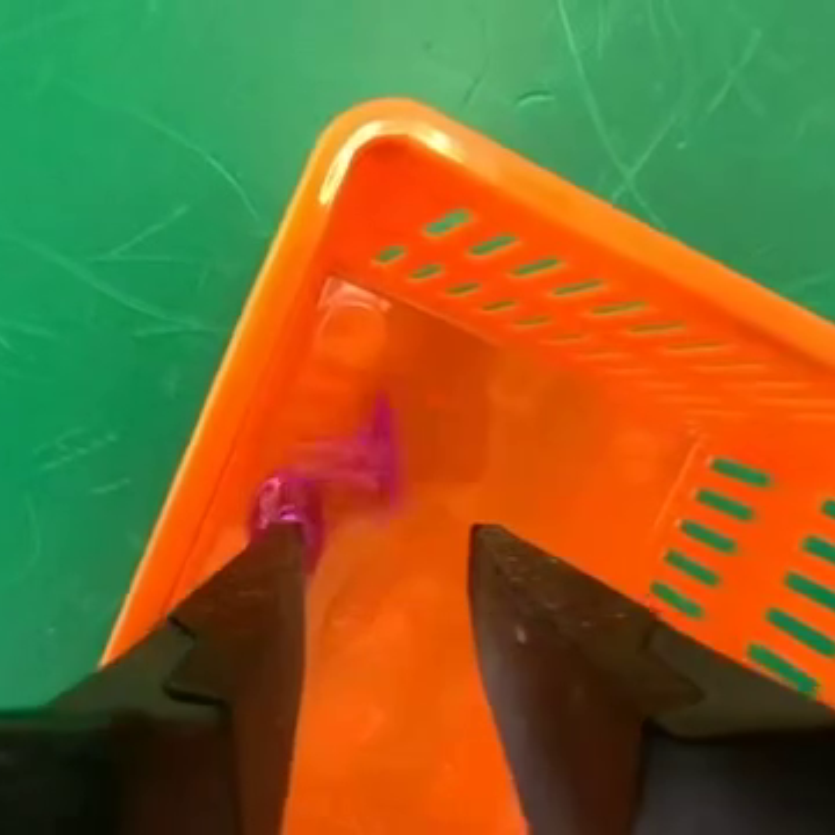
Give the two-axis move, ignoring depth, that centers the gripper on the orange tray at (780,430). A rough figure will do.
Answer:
Right 3 inches; up 0 inches
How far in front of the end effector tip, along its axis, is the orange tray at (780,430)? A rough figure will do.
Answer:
Approx. 1 inch
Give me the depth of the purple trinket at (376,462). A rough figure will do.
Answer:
Approx. 6 inches
